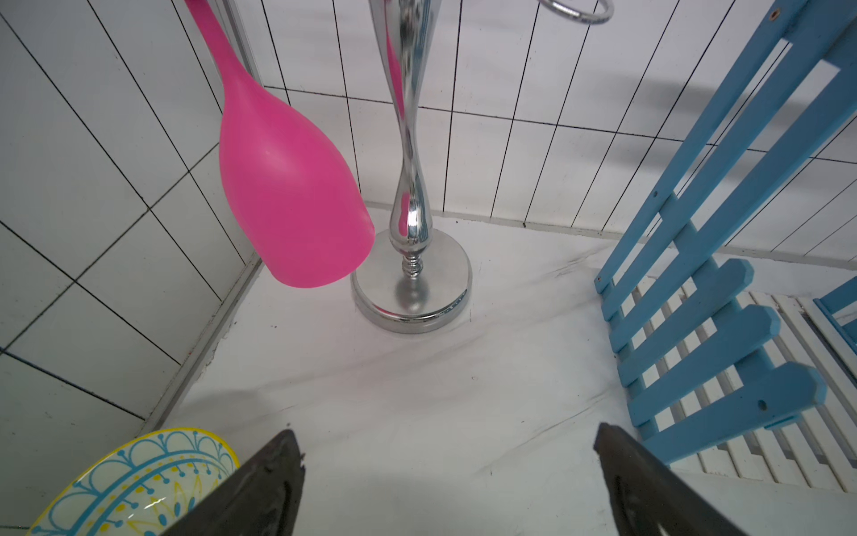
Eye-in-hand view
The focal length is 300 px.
(1) What three-part shift, in the hand's frame, reaches the patterned bowl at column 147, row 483? Round it. Spell it out.
Solution: Twenty-one centimetres to the left, fourteen centimetres down, seven centimetres forward
